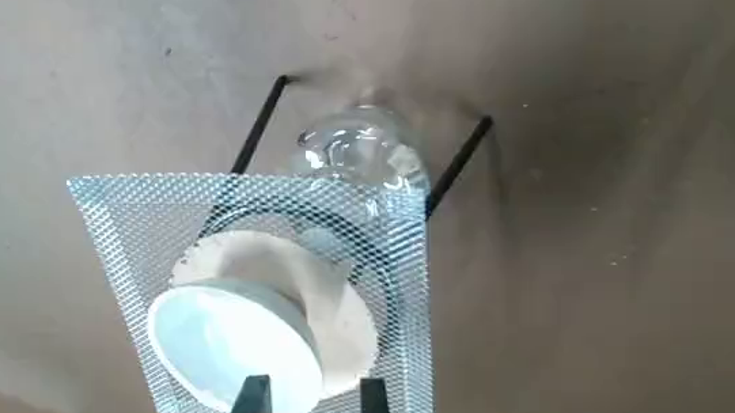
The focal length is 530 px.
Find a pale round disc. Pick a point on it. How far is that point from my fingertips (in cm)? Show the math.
Where the fingertips would meet: pixel (316, 402), depth ≈ 15.6 cm
Pale round disc: pixel (264, 257), depth ≈ 18.4 cm
Ahead = object depth − fingertip depth = 18.4 − 15.6 = 2.8 cm
Right of the fingertips ≈ -2.0 cm
Down from the fingertips ≈ -4.1 cm
Total distance = √(ahead² + right² + down²) = √(2.8² + (-2.0)² + (-4.1)²) = 5.4 cm
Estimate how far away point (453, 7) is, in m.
0.24
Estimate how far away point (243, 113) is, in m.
0.30
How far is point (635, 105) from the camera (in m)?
0.24
